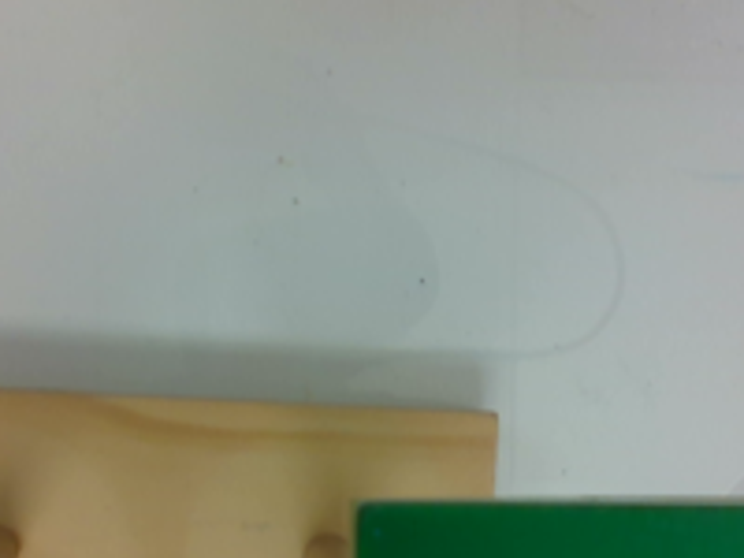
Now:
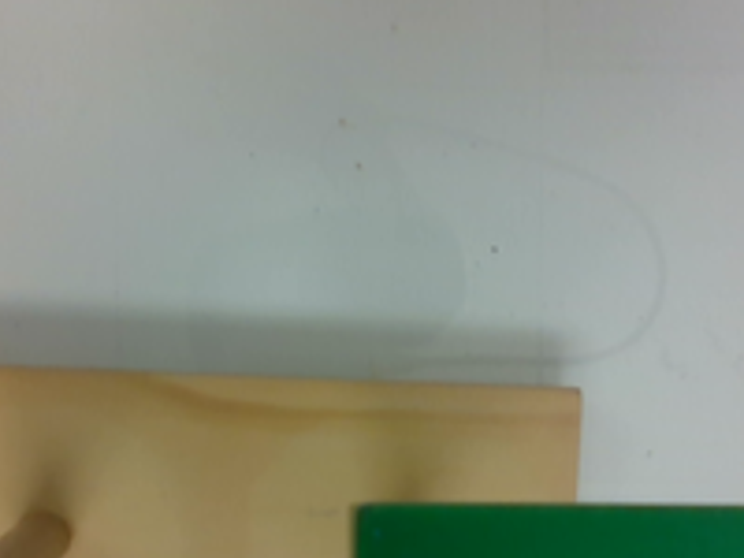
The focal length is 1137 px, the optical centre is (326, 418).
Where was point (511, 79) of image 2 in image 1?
[438, 123]
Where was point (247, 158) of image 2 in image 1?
[191, 193]
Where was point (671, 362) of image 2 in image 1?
[585, 388]
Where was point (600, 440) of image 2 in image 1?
[519, 460]
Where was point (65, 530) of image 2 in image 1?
[14, 541]
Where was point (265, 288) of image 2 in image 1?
[207, 315]
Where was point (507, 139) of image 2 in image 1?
[435, 179]
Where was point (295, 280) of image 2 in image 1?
[235, 308]
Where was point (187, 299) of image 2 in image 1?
[134, 324]
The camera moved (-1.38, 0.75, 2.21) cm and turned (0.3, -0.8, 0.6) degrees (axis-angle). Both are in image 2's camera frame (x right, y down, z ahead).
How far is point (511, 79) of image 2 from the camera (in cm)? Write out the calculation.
Same point in image 1: (438, 123)
Lens distortion: small
Corrected for the turn = (438, 123) rotated by (-0.3, 0.8, -0.6) degrees = (451, 128)
Parallax in x = 451 - 511 = -60 px
Pixels from centre = 451 - 326 = 125 px
Depth = (focal length * move right - pixels from centre * move ahead) / parallax = (1137 * (-1.38) - 125 * 2.21) / (-60) = (-1569.06 - 276.25) / (-60) = -1845.31 / (-60) = 30.8 cm
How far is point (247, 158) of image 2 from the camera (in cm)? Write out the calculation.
Same point in image 1: (191, 193)
Lens distortion: small
Corrected for the turn = (191, 193) rotated by (-0.3, 0.8, -0.6) degrees = (205, 201)
Parallax in y = 201 - 158 = 43 px
Pixels from centre = 201 - 418 = -217 px
Depth = (focal length * move down - pixels from centre * move ahead) / parallax = (1137 * 0.75 - (-217) * 2.21) / 43 = (852.75 - (-479.57)) / 43 = 1332.32 / 43 = 31.0 cm
